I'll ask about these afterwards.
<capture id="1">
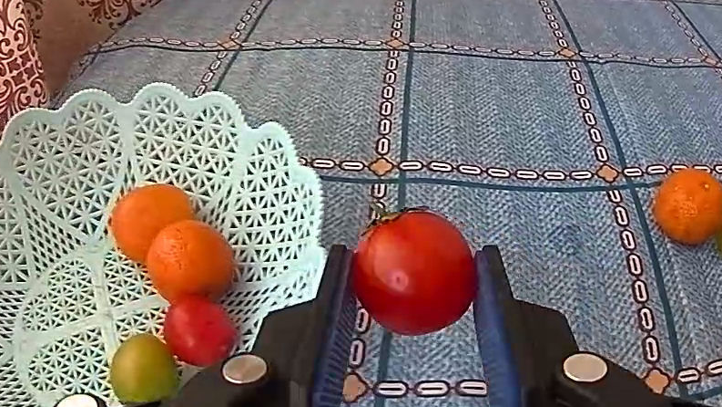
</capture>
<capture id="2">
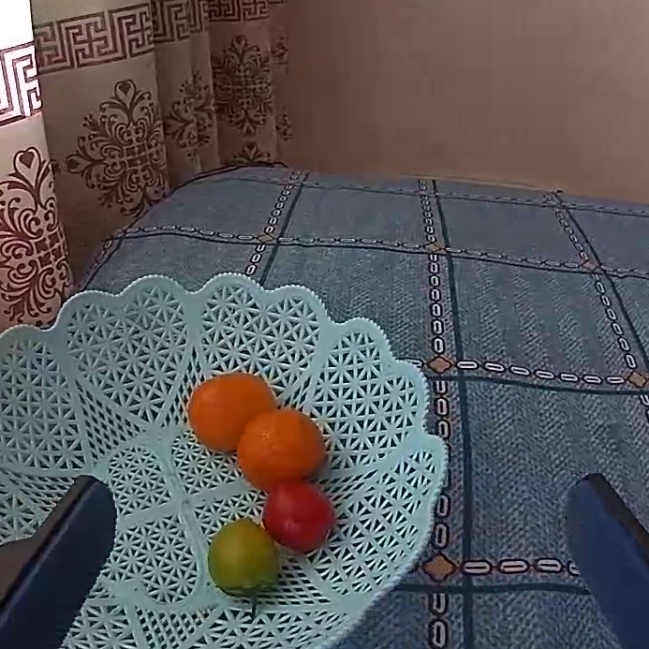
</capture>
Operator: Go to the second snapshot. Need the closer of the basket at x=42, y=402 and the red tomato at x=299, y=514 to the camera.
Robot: The red tomato
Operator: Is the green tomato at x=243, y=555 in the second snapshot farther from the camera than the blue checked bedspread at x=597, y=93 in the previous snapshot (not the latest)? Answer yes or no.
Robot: No
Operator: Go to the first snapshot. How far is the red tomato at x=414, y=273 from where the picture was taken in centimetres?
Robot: 11.1 centimetres
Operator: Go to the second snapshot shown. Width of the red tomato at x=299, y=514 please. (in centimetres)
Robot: 2.8 centimetres
